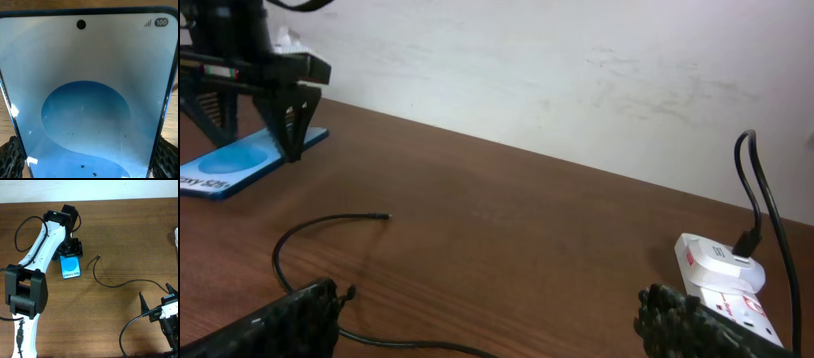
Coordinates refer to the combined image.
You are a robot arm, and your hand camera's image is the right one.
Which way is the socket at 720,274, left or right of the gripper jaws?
Right
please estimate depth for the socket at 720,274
321 millimeters
